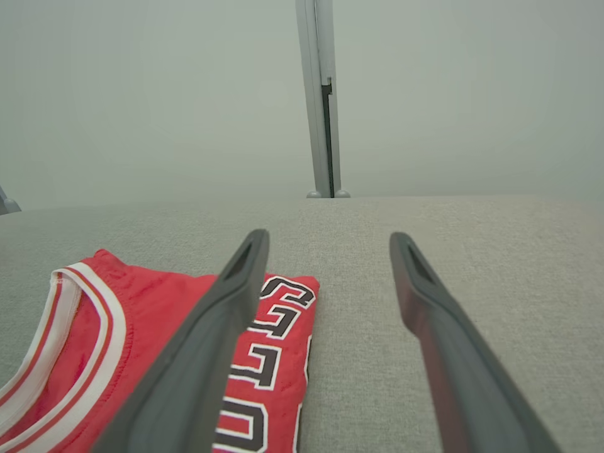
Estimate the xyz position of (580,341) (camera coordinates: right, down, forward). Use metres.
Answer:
(0.208, 0.087, 0.206)

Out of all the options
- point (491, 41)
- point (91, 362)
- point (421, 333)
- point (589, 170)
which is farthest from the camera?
point (589, 170)

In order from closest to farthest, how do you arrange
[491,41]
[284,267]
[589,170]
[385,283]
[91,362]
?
[91,362]
[385,283]
[284,267]
[491,41]
[589,170]

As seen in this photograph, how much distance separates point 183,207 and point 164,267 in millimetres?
170

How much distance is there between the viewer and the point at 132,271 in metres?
0.289

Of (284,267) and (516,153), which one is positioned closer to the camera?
(284,267)

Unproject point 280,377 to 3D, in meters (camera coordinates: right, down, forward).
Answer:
(-0.013, 0.092, 0.190)

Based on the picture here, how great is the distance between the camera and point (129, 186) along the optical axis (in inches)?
34.63

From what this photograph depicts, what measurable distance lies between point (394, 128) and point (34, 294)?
2.089 ft

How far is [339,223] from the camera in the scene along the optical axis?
1.281ft

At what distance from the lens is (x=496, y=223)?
0.352 meters

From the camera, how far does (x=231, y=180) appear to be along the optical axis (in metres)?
0.801

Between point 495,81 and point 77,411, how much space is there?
74.3 centimetres

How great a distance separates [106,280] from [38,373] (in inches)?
3.01

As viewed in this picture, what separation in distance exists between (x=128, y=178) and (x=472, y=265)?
2.855ft

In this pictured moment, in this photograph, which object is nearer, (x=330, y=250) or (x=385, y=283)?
(x=385, y=283)

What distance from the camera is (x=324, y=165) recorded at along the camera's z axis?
28.81 inches

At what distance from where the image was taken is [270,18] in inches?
23.53

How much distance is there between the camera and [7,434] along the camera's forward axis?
197 mm

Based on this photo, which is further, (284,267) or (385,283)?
(284,267)

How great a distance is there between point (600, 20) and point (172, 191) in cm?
99.4

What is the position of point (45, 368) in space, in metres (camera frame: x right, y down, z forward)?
(-0.178, 0.099, 0.224)

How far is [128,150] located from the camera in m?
0.818
